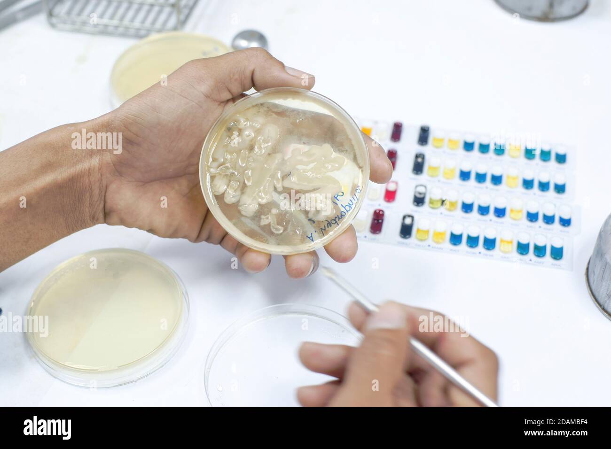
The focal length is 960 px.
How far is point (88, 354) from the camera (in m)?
0.514
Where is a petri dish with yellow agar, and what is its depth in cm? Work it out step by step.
Location: (284, 170)
Edges: (201, 181), (368, 159)
Apparent size = √((368 − 201)² + (181 − 159)²) = 168 px
True size ≈ 9.0 cm
Depth = focal length × true size / apparent size = 960 × 9.0 / 168 = 51.4 cm
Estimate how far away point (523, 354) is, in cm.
52.0
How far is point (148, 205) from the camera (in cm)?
55.2
